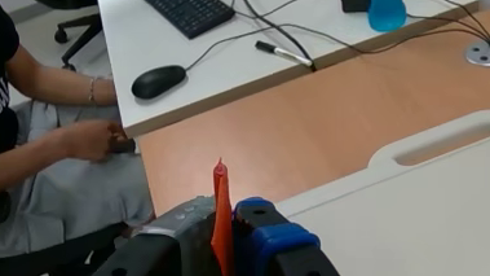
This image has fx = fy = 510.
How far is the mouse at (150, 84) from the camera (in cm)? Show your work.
Actual size ≈ 10.1 cm
Edge pixels: (133, 93), (182, 69)
Apparent size = √((182 − 133)² + (93 − 69)²) = 55 px
Depth = focal length × actual size ÷ apparent size = 510 × 10.1 ÷ 55 = 93.7 cm
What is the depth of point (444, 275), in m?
0.340
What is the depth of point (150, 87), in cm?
90.2
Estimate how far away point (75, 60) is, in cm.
244.9
